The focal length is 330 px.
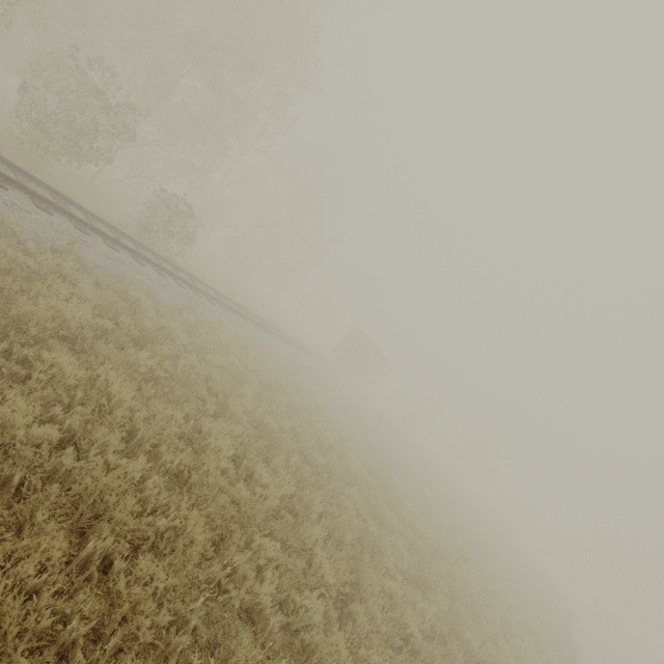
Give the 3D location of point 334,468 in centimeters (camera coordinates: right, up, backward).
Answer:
(7, -385, -938)

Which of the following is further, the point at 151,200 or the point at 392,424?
the point at 392,424

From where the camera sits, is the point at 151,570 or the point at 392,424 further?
the point at 392,424

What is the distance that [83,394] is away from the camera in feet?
16.9

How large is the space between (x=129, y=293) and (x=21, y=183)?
3.49 metres

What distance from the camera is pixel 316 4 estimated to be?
20484 millimetres

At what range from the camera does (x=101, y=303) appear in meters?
7.22

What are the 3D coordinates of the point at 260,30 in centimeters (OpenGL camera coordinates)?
(-433, 1835, -2022)

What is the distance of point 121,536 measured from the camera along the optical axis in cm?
372

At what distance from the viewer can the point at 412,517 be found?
11594 millimetres

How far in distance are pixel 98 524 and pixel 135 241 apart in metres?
11.7

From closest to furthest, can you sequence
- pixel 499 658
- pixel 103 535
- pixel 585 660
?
pixel 103 535, pixel 499 658, pixel 585 660

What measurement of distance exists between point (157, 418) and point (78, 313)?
250cm

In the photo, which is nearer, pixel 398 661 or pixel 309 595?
pixel 309 595

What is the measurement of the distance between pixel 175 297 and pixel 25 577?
1030 centimetres

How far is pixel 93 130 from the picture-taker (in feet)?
41.5

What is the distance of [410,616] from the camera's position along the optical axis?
6539 millimetres

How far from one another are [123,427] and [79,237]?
6.88 m

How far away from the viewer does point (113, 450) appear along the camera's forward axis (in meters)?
4.46

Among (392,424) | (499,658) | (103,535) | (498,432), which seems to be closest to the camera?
(103,535)

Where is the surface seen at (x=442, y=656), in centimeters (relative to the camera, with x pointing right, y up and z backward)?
(216, -633, -648)

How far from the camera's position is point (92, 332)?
671cm
